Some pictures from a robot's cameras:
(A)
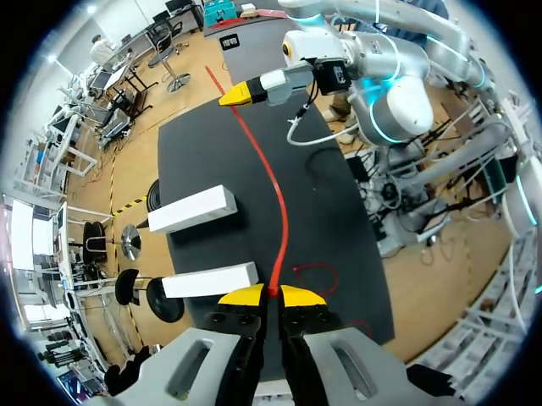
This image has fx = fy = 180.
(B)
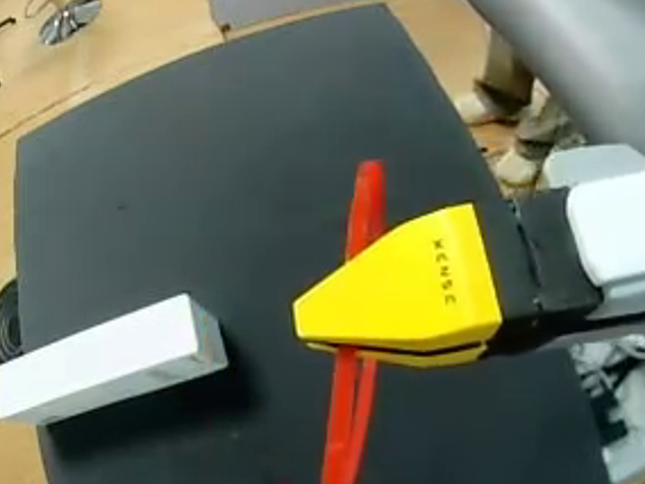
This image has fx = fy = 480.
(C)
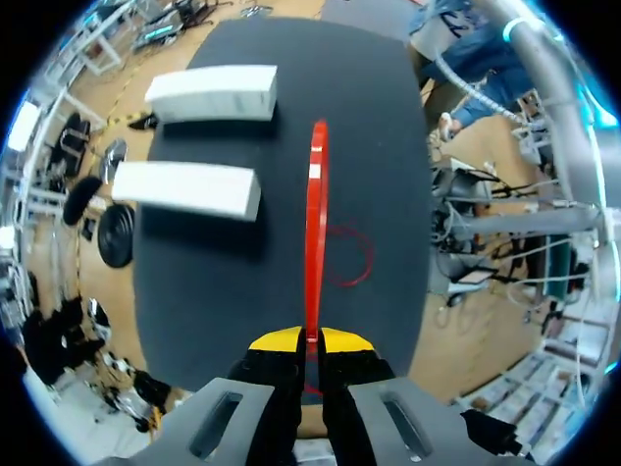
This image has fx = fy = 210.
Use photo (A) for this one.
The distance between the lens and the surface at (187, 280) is 17 in.
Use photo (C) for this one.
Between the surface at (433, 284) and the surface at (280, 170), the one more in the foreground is the surface at (280, 170).
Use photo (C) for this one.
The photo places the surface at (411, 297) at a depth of 17 in.
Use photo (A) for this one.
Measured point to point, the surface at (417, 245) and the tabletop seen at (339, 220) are 50 in apart.
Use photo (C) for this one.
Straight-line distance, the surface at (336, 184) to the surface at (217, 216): 10 in.
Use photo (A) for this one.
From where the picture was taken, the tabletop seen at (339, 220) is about 21 in away.
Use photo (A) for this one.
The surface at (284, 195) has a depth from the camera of 22 in.
